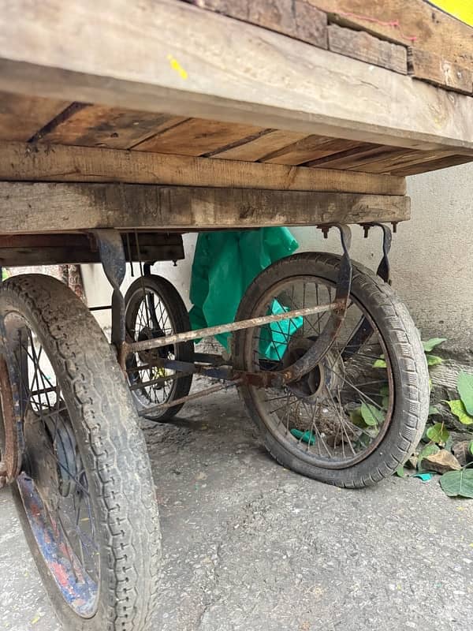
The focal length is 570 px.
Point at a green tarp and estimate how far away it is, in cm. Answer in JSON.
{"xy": [235, 276], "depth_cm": 189.1}
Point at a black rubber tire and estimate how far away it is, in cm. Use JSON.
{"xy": [397, 356], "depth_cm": 131.2}
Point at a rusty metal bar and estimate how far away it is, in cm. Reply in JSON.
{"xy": [223, 328], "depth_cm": 120.3}
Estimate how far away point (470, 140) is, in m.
0.943
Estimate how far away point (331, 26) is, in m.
0.746
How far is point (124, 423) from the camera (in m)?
0.906
